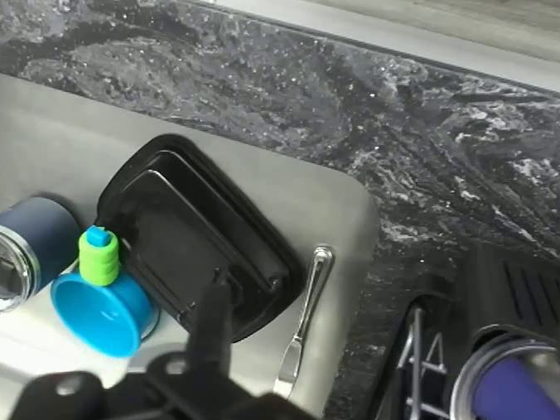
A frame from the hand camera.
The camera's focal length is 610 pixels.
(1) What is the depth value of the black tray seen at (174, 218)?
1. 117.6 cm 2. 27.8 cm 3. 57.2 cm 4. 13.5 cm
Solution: 3. 57.2 cm
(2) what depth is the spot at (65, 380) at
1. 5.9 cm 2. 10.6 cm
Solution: 2. 10.6 cm
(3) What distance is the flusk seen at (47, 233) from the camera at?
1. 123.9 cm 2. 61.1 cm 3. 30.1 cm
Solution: 2. 61.1 cm
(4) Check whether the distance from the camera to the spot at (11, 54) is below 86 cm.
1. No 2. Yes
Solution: 2. Yes
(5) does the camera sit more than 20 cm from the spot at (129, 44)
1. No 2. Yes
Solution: 2. Yes
